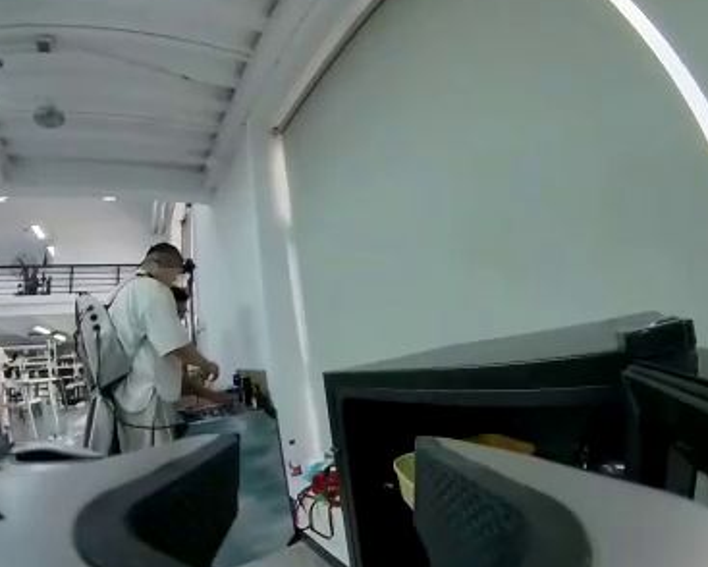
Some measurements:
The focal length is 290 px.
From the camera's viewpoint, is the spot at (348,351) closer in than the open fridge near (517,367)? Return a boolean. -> False
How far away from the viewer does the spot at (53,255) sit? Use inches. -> 165.4 inches
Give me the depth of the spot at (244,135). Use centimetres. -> 180.4 centimetres
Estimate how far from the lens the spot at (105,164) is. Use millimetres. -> 1921 millimetres
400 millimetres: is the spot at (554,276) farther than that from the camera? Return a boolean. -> True
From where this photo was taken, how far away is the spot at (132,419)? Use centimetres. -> 102.7 centimetres
